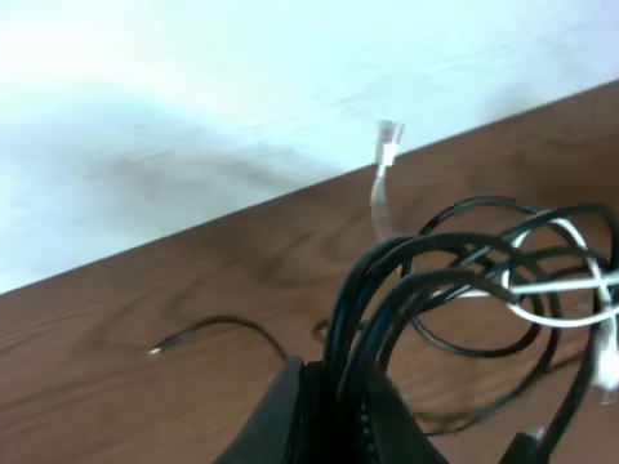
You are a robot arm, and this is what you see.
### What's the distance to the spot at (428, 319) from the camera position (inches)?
19.7 in

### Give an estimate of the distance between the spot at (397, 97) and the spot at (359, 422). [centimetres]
49.2 cm

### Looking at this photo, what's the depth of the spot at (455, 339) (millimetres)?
489 mm

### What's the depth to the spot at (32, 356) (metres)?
0.468 m

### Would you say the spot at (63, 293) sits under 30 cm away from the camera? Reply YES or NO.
NO

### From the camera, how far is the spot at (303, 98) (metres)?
0.448 m

